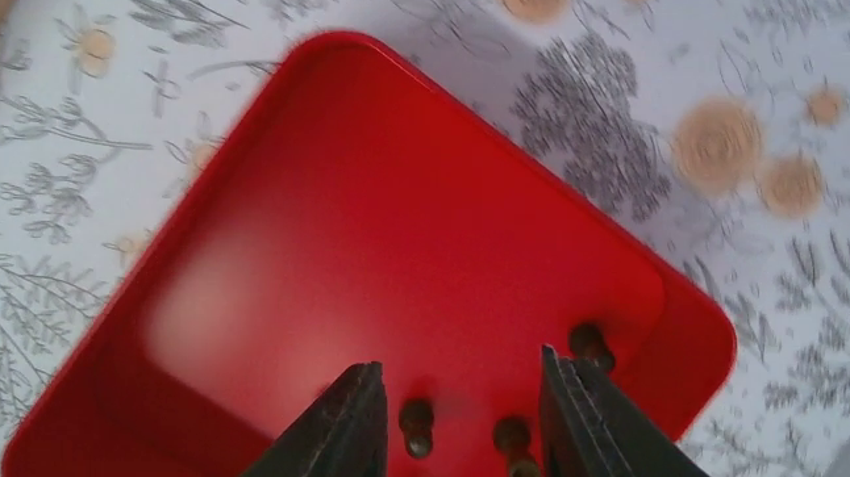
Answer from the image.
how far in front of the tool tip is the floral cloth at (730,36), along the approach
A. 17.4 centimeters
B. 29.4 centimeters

A

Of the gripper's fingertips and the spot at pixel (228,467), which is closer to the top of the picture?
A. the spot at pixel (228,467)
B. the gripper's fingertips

B

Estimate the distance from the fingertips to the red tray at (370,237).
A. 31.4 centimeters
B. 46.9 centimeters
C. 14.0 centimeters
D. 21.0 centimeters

C

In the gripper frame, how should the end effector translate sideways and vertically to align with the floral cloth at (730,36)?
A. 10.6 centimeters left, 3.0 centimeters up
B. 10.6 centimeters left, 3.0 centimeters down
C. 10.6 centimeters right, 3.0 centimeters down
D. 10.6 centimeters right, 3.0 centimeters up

D

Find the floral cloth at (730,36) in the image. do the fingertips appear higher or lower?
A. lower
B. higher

A

